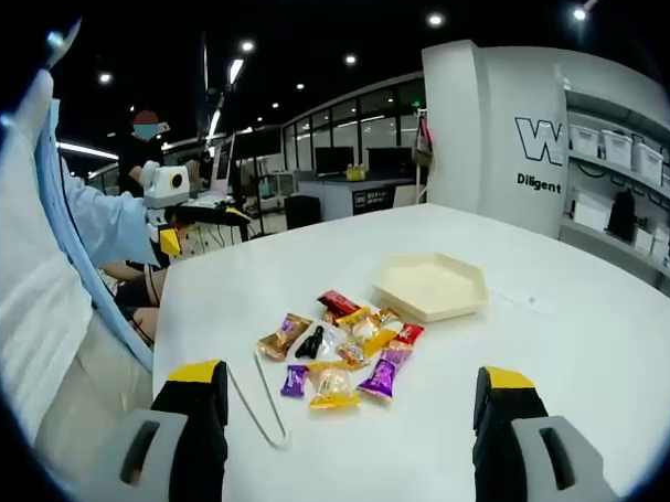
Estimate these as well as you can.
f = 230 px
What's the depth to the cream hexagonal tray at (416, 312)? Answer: 313 millimetres
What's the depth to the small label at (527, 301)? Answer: 328 millimetres
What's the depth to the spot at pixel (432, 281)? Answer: 425 millimetres
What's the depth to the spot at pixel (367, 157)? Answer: 4290 millimetres
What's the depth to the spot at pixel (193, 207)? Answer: 338 millimetres
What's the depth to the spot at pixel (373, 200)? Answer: 2455 millimetres
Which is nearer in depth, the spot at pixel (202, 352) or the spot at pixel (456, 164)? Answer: the spot at pixel (202, 352)
